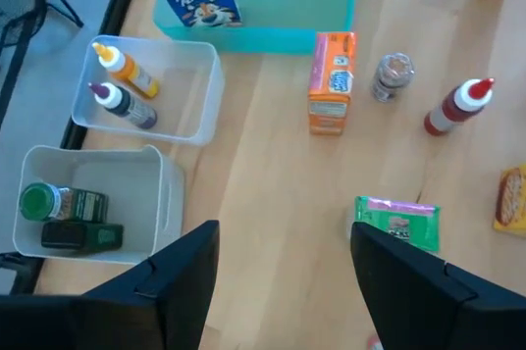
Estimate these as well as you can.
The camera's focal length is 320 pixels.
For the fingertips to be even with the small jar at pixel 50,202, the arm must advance 23cm.
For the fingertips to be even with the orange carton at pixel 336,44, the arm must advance 23cm.
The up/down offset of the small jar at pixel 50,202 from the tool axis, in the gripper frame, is 9cm down.
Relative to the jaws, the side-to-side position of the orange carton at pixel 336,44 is 7cm to the right.
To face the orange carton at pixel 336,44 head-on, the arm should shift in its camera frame up.
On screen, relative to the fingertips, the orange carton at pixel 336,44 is higher.
